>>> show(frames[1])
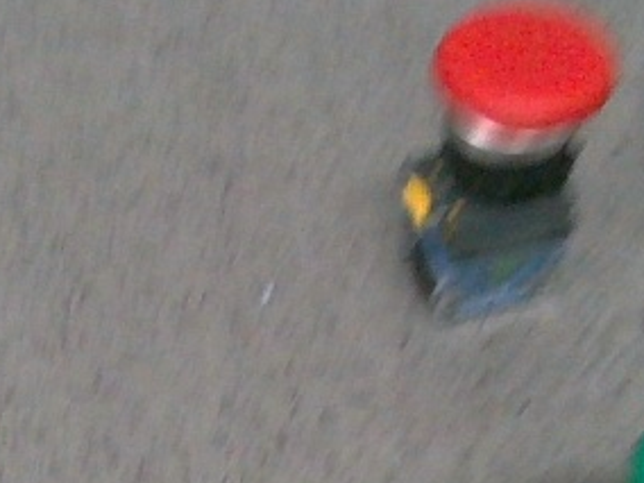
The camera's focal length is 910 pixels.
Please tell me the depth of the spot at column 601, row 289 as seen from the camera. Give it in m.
0.262 m.
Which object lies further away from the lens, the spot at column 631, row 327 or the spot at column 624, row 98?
The spot at column 624, row 98.
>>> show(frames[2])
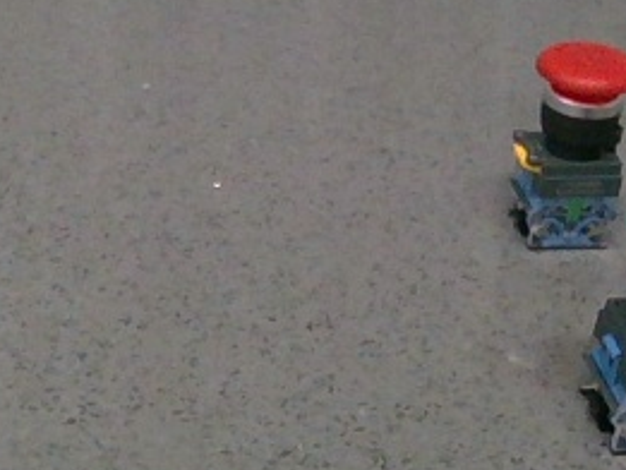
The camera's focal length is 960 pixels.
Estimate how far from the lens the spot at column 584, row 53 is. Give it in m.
0.364 m.
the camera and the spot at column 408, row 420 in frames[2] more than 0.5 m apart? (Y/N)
N.
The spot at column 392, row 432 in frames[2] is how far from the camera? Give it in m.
0.304 m.
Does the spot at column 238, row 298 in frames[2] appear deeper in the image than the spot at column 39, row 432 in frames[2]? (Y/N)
Y.
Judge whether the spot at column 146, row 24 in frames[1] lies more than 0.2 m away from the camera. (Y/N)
Y.
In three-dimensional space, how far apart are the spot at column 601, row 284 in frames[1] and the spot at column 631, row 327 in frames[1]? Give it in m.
0.015 m.
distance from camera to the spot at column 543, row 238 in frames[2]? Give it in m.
0.386 m.
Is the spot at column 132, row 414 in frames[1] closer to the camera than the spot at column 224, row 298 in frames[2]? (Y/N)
Y.
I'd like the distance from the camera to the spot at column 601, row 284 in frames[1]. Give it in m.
0.263 m.
